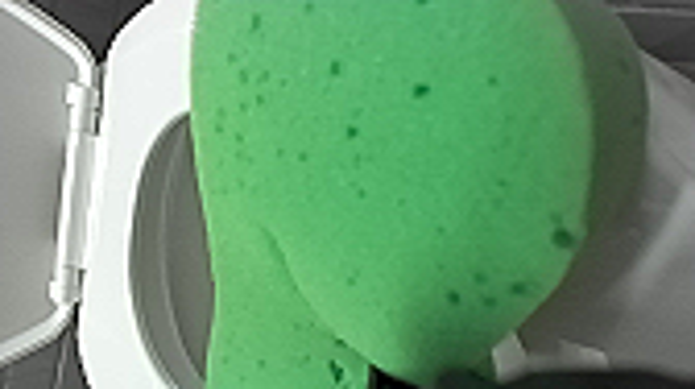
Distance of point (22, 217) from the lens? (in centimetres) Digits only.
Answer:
32.9
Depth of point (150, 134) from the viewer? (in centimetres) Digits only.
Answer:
29.5
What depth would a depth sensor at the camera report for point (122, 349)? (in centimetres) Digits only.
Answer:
31.3
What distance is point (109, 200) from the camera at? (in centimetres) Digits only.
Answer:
32.0
